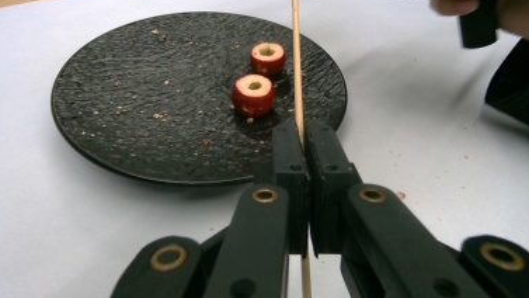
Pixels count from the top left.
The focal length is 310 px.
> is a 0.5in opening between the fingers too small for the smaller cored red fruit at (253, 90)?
Yes
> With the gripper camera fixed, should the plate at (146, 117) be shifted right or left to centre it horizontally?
right
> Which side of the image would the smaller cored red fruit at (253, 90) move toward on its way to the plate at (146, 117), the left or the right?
left
